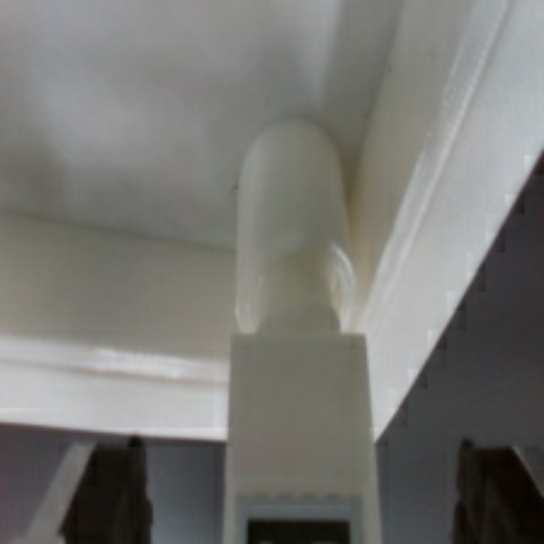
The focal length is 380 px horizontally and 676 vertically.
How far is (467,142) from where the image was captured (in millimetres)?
85

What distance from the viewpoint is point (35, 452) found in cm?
19.8

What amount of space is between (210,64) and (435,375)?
142mm

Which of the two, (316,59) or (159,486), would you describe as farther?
(159,486)

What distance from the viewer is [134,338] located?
11.2cm

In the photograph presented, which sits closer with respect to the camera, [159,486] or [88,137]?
[88,137]

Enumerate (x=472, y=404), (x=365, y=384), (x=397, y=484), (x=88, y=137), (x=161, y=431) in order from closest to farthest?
(x=365, y=384) → (x=88, y=137) → (x=161, y=431) → (x=472, y=404) → (x=397, y=484)

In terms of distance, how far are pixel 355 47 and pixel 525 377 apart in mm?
154

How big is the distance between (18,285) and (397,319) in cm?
10.9

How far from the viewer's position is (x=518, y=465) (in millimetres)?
76

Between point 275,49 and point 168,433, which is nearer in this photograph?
point 275,49

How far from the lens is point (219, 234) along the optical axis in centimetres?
12.8

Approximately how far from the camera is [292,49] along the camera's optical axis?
0.102m

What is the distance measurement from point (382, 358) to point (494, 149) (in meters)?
0.049

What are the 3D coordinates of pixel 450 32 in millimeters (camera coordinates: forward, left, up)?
(78, -35, 27)

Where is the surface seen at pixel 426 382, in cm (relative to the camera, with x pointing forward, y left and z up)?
(19.1, -7.4, -3.2)

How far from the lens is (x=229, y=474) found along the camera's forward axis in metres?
0.079

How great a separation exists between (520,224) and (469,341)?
1.70 inches

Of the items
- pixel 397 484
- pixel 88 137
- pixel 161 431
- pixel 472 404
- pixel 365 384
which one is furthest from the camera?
pixel 397 484

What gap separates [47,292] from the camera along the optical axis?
0.111m

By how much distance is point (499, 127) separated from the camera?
0.084 metres

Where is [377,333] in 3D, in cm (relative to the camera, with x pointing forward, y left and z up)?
(11.5, -3.1, -1.1)

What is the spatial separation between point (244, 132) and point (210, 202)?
0.062ft
